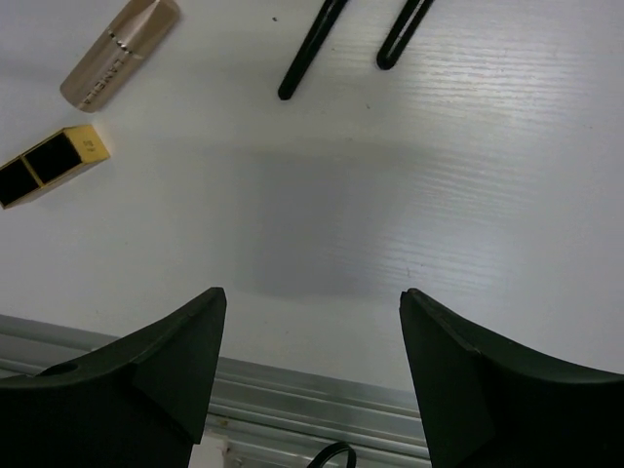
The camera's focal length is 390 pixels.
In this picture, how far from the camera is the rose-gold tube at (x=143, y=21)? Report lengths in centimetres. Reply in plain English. That's 19.3 centimeters.
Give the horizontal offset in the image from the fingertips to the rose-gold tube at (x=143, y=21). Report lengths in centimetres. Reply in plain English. Around 8.5 centimeters to the left.
